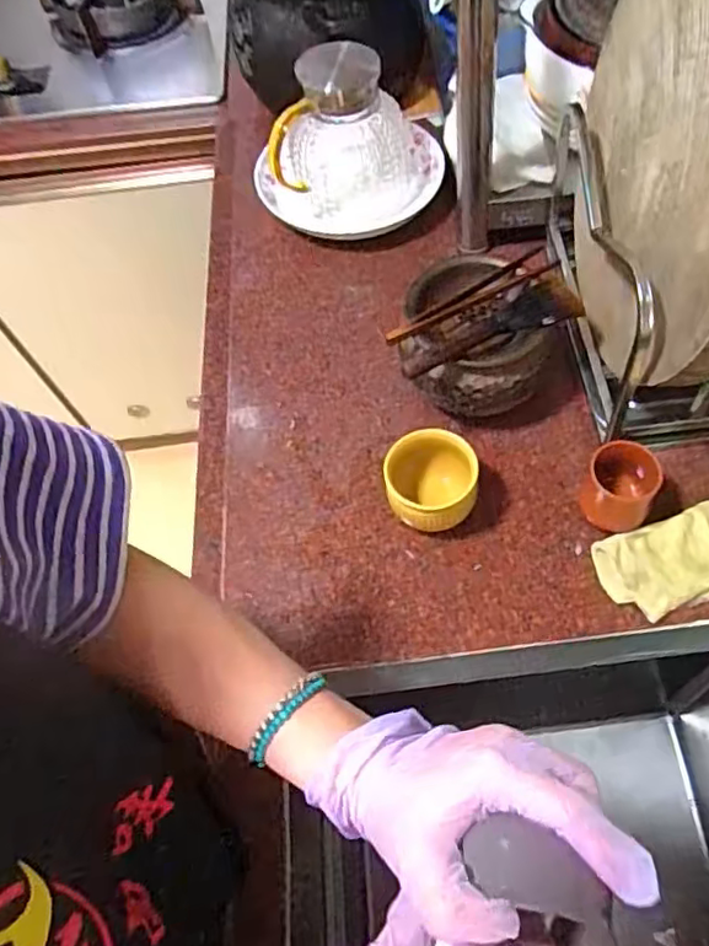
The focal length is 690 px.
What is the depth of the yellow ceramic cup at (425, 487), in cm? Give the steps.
Endpoints: (430, 428), (430, 533)
True size ≈ 9.5 cm
Apparent size = 533 - 428 = 105 px
Distance from the camera = focal length * true size / apparent size = 690 * 9.5 / 105 = 62.4 cm
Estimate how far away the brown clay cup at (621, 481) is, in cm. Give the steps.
Endpoints: (621, 439), (621, 533)
True size ≈ 8.2 cm
Apparent size = 533 - 439 = 94 px
Distance from the camera = focal length * true size / apparent size = 690 * 8.2 / 94 = 60.2 cm
